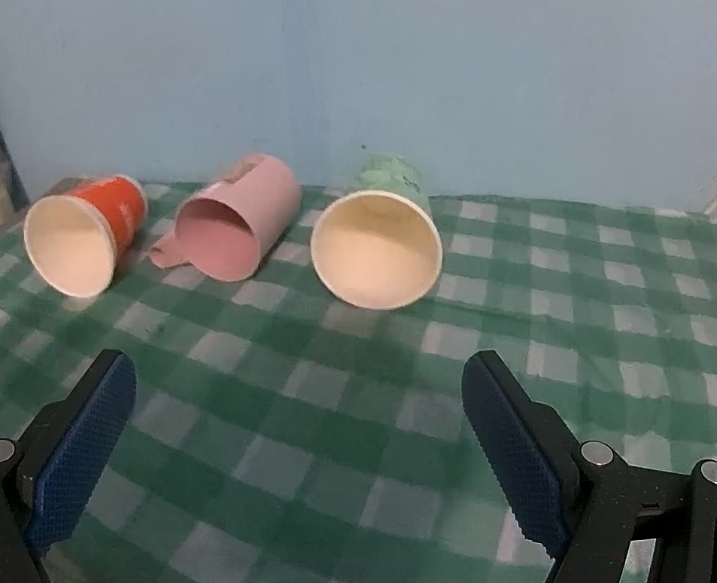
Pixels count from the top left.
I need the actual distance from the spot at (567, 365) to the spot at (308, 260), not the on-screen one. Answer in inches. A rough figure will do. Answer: About 8 in, straight-line.
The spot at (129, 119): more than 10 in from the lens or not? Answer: yes
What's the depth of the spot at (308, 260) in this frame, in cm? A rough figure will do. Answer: It's roughly 37 cm from the lens.
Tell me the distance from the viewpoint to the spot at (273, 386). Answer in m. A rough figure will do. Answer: 0.27 m, roughly.
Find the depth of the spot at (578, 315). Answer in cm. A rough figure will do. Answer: It's roughly 31 cm from the lens.
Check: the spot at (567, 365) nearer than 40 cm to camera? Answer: yes
